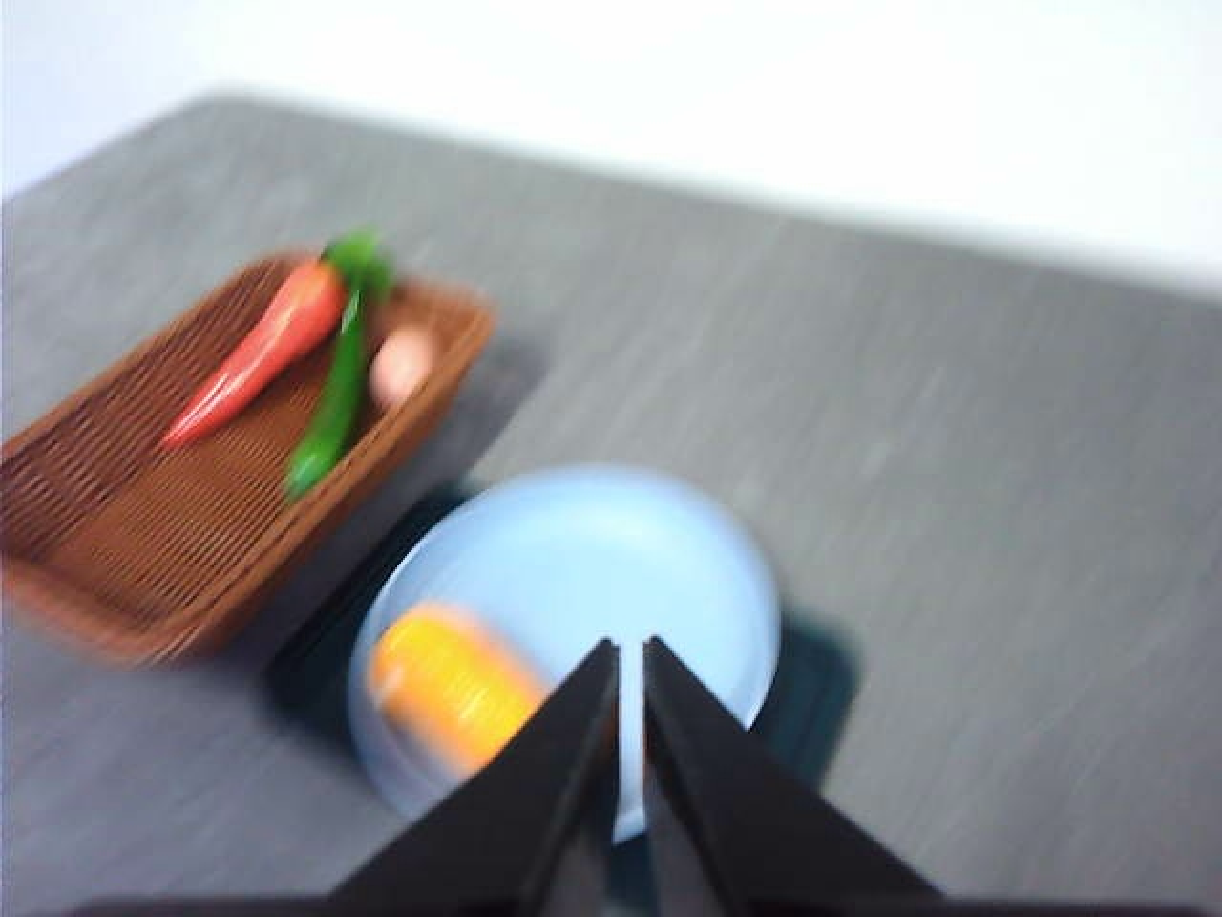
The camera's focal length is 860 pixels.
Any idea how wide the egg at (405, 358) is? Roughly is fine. Best guess: 52 mm.
